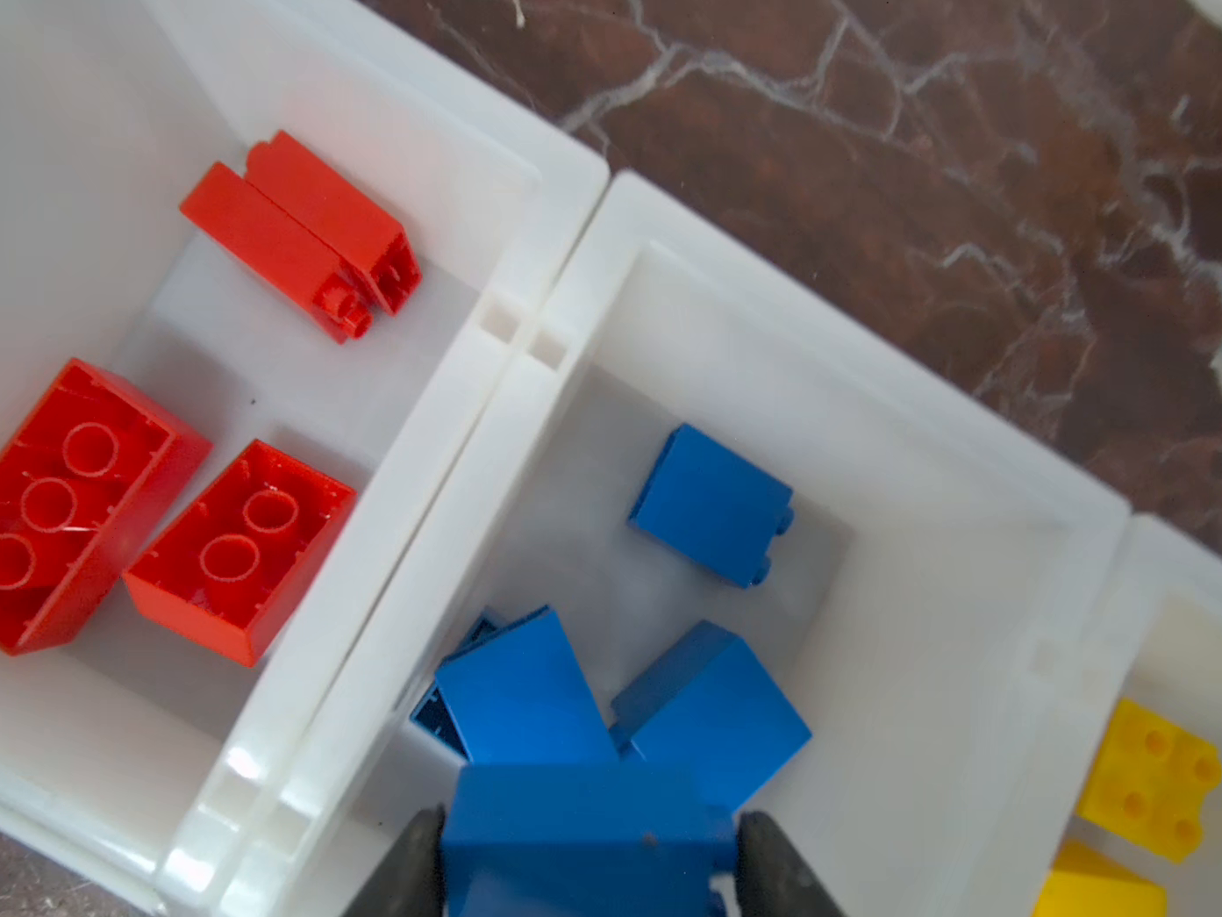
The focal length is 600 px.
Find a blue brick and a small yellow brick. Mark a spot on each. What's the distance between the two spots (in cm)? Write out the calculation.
Blue brick: pixel (713, 507), depth ≈ 17.2 cm
Small yellow brick: pixel (1158, 770), depth ≈ 15.5 cm
Difference across the image ≈ 13.0 cm
Depth difference = 17.2 − 15.5 = 1.7 cm
Total distance = √(difference across the image² + depth difference²) = √(13.0² + 1.7²) = 13.1 cm
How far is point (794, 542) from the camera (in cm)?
19.0
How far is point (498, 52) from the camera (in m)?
0.192
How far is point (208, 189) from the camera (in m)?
0.149
